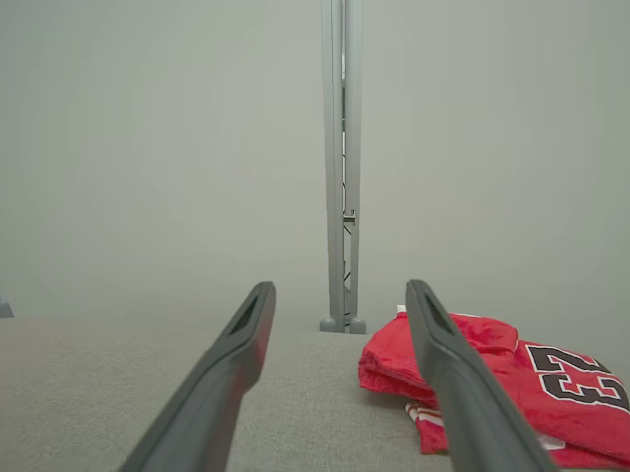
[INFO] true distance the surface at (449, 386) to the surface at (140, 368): 0.414 metres
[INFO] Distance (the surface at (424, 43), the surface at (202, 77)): 0.433 metres
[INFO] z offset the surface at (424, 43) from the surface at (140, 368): 0.211 metres
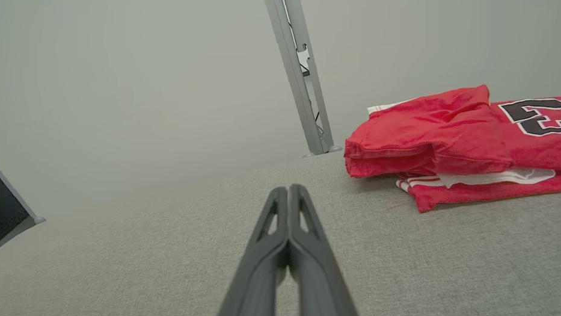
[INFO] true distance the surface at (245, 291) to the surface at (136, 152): 0.873 metres
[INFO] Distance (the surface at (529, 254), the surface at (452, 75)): 0.561 metres
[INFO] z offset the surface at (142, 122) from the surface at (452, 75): 0.135 metres
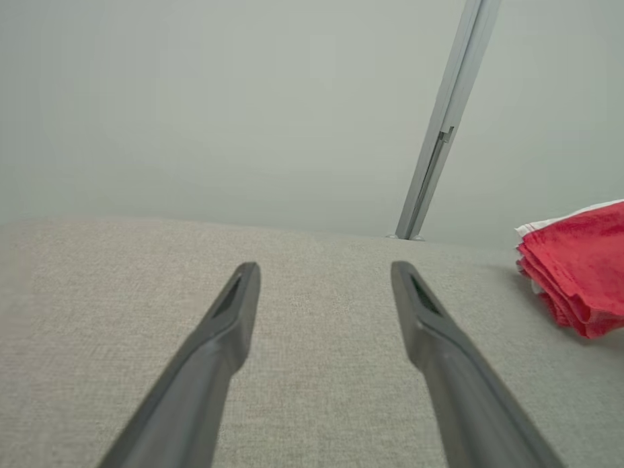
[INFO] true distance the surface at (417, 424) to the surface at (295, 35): 0.615 metres
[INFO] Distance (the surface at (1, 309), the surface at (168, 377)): 0.278 metres
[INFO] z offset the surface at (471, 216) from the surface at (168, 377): 0.729 metres
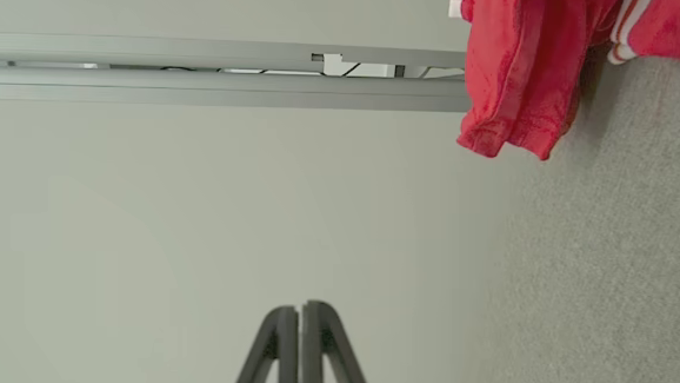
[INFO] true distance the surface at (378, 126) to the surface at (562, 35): 0.476 metres
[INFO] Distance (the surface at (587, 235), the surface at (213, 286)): 0.602 metres
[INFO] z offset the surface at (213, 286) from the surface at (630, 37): 0.565 metres
